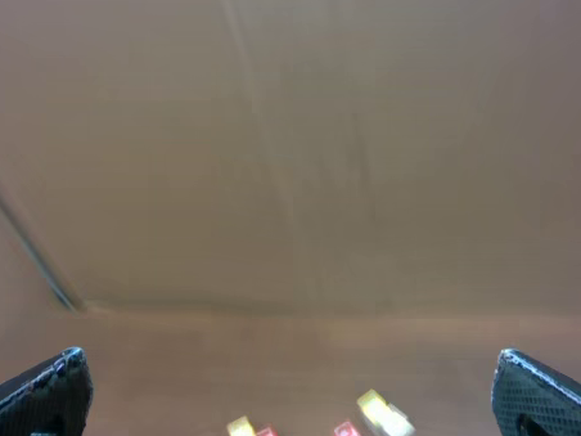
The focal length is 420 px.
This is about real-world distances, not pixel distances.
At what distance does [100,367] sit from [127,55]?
0.592 meters

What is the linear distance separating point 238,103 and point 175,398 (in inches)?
19.53

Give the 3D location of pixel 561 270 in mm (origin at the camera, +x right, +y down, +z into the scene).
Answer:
(400, 78, 612)

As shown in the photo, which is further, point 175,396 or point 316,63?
point 175,396

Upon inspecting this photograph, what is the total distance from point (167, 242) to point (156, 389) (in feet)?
0.900

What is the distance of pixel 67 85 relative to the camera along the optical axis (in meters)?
0.700

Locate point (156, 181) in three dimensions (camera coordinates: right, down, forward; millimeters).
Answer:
(-244, -66, 758)

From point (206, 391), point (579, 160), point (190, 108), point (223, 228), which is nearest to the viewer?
point (579, 160)

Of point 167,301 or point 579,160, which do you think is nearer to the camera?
point 579,160

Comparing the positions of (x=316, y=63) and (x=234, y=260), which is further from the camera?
(x=234, y=260)

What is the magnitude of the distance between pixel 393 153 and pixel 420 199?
84 millimetres

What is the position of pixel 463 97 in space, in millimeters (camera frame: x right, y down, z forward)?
(218, -152, 524)

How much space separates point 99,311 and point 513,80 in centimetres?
96.3

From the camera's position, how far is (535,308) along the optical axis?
0.651 m

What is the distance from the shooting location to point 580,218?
563 mm

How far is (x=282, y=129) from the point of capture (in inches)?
24.45

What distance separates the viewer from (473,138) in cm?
55.0

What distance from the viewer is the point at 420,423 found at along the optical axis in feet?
1.796

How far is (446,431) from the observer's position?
530 millimetres

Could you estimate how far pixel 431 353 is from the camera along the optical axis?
0.637m

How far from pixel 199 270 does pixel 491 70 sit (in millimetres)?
621

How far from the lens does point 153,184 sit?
0.764 meters

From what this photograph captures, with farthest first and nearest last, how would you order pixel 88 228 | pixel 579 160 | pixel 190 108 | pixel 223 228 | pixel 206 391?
pixel 88 228
pixel 223 228
pixel 206 391
pixel 190 108
pixel 579 160
